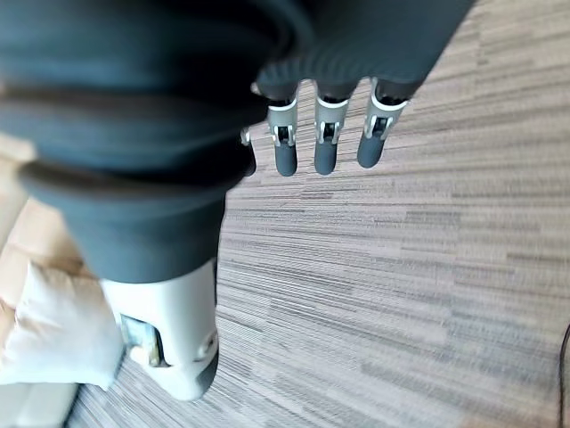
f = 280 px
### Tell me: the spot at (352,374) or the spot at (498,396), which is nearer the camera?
the spot at (498,396)

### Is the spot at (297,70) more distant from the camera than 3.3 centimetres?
yes

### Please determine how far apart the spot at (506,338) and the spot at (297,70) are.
~62.2 centimetres

